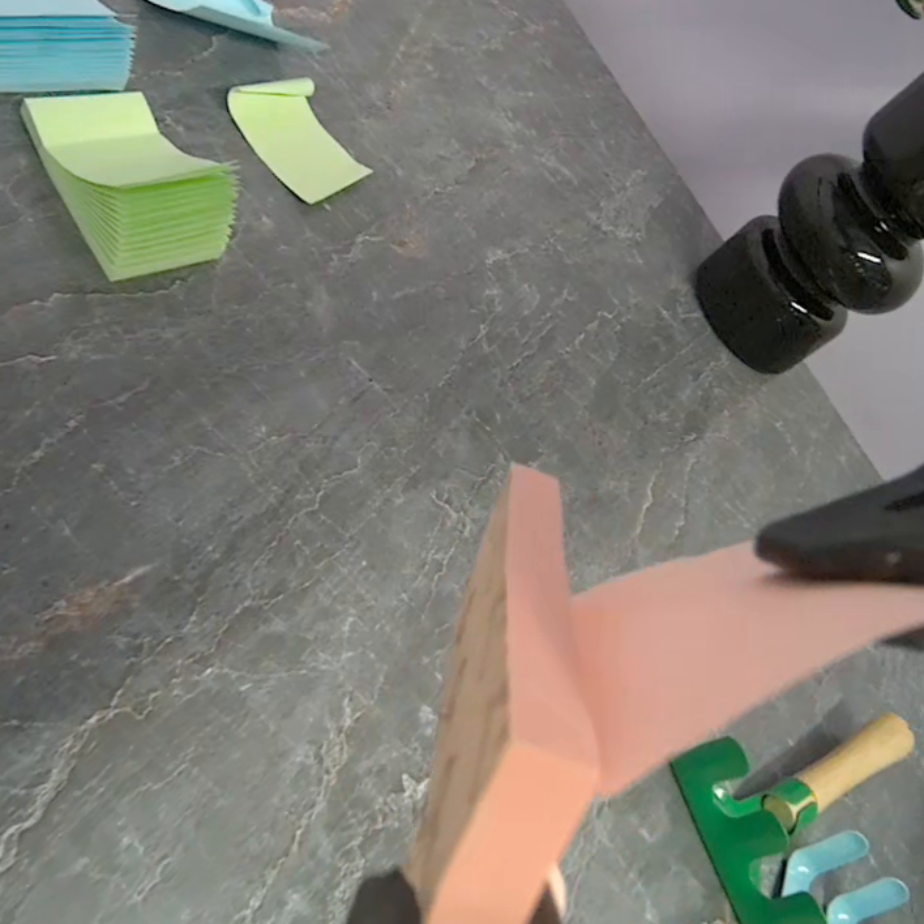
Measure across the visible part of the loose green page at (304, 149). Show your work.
Physical span ≈ 6.4 cm
Edge pixels: (261, 84), (334, 195)
Apparent span = √((334 - 261)² + (195 - 84)²) = 133 px
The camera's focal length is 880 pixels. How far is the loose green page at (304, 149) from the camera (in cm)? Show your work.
Depth = focal length × physical span / apparent span = 880 × 6.4 / 133 = 42.3 cm
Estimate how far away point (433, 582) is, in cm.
34.8
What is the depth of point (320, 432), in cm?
35.4
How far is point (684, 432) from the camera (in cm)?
49.6
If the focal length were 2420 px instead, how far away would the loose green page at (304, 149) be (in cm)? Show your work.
Depth = focal length × physical span / apparent span = 2420 × 6.4 / 133 = 116.5 cm
